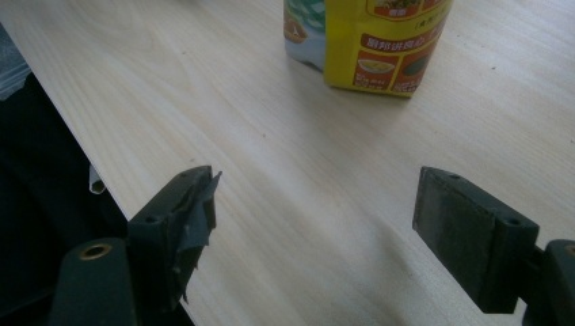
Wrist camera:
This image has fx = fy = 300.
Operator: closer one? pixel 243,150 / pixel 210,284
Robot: Pixel 210,284
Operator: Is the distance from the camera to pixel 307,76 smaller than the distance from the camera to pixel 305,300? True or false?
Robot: False
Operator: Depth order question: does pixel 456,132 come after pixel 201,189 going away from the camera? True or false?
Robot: True
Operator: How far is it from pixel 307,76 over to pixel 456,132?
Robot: Approx. 3.2 inches
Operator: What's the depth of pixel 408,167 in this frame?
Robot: Approx. 5.3 inches
